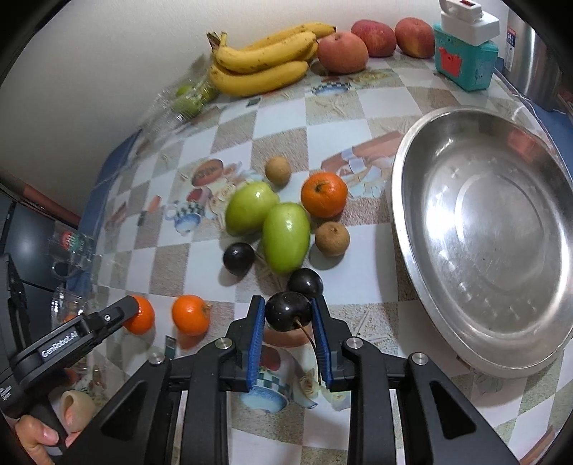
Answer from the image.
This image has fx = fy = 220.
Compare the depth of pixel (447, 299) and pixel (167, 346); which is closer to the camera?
Pixel (447, 299)
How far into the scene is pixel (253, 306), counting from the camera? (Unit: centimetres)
10.8 centimetres
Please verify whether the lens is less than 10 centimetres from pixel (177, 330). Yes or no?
No
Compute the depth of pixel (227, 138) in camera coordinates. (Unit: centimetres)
26.2 centimetres
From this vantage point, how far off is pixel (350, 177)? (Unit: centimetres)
18.3 centimetres
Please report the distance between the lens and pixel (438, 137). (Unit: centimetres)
14.4 centimetres
